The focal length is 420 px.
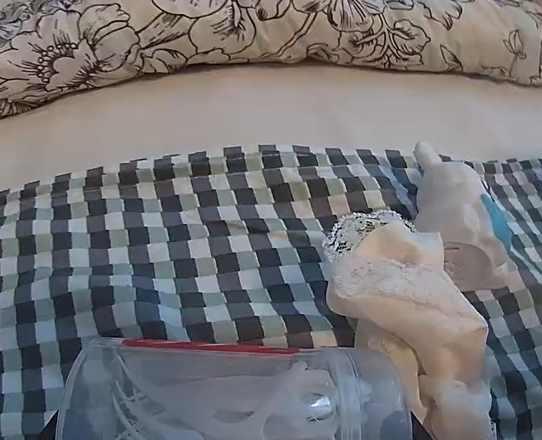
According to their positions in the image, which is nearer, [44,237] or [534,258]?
[44,237]

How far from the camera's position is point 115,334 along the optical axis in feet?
0.493

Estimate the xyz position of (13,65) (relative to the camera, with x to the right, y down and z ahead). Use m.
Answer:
(-0.177, -0.121, 0.243)

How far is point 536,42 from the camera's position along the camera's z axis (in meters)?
0.339

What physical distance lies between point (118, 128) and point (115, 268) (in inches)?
4.68

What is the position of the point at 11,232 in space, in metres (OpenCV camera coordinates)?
(-0.129, 0.001, 0.180)

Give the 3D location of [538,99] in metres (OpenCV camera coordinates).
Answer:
(0.291, -0.146, 0.375)

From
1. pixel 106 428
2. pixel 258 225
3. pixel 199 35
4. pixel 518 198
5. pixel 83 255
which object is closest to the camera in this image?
pixel 106 428

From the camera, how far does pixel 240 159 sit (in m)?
0.221

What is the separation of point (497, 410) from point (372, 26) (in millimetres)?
287

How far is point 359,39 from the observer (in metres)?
0.313

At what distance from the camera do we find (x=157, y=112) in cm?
26.9

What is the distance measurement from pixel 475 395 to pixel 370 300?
2.14 inches

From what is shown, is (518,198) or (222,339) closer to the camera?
(222,339)

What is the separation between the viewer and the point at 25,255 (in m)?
0.172

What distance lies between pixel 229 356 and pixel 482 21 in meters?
0.388

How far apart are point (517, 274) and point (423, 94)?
19.4cm

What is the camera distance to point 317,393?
0.096 meters

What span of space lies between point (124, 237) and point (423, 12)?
31.5cm

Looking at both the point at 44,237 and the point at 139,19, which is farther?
the point at 139,19

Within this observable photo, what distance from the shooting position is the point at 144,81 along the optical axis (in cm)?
30.1

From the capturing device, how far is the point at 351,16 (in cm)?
29.9

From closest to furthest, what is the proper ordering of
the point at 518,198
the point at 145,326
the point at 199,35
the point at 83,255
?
the point at 145,326 < the point at 83,255 < the point at 518,198 < the point at 199,35
